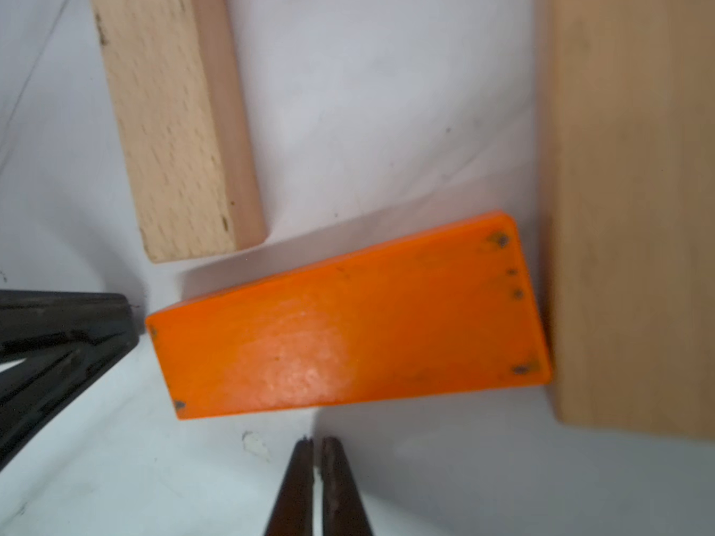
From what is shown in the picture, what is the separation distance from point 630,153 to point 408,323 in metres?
0.042

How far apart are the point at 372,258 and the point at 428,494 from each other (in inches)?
2.43

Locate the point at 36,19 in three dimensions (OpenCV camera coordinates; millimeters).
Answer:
(-99, -71, 97)

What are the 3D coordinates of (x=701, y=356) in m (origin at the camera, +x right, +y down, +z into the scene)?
(0.051, 0.012, 0.060)

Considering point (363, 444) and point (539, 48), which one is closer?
point (539, 48)

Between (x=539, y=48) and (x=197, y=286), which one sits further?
(x=197, y=286)

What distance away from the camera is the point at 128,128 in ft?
0.258

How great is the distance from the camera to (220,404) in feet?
0.291

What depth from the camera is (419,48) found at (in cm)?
7.3

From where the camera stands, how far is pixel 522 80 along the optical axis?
0.232ft

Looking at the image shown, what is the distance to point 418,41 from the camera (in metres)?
0.073

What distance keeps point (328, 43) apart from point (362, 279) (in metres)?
0.048

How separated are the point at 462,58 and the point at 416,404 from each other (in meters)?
0.072

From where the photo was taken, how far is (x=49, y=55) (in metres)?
0.098

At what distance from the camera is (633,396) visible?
64mm

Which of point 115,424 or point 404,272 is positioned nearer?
point 404,272

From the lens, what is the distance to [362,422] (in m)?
0.095

